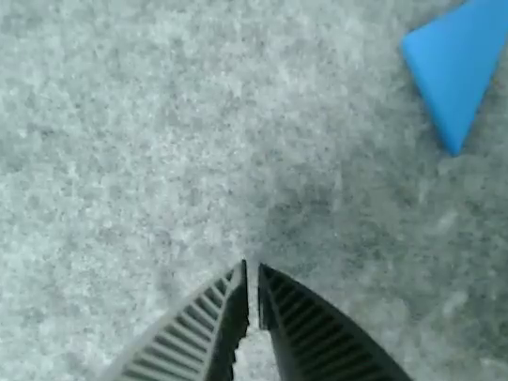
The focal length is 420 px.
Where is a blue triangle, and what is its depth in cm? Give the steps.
Pixel: (451, 55)
Edge pixels: (403, 42), (489, 78)
Span in pixels = √((489 - 403)² + (78 - 42)²) = 93 px
Actual span ≈ 2.4 cm
Depth = focal length × actual span / span in pixels = 420 × 2.4 / 93 = 10.8 cm
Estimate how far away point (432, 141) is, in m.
0.12
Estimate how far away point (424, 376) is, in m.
0.13
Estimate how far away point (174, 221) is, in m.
0.13
